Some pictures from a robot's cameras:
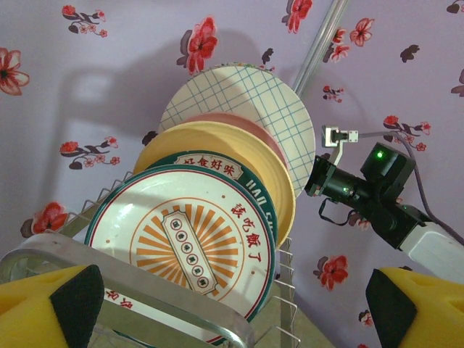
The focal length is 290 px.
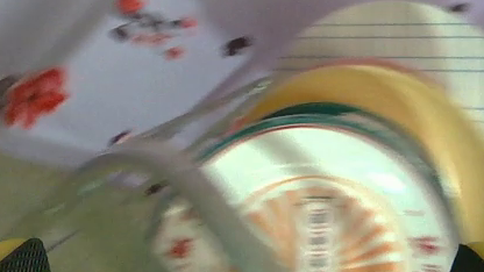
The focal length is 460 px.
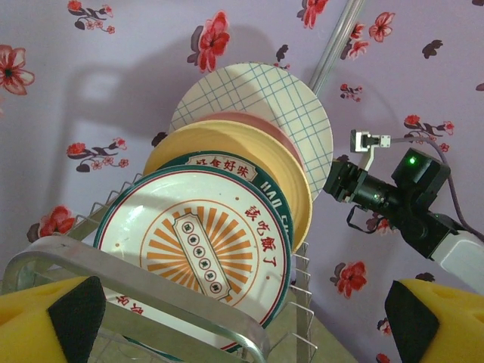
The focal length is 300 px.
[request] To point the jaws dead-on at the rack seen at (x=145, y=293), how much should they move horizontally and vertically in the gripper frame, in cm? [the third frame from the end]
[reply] Left by 6.1 cm, down by 9.3 cm
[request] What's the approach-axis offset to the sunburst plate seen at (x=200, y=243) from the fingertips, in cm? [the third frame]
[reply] 14.8 cm
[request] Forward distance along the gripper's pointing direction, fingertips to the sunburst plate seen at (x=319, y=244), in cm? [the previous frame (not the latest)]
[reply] 11.9 cm
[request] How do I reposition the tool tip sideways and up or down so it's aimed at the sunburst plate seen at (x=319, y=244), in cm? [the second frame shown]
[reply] Right by 4.0 cm, down by 13.3 cm
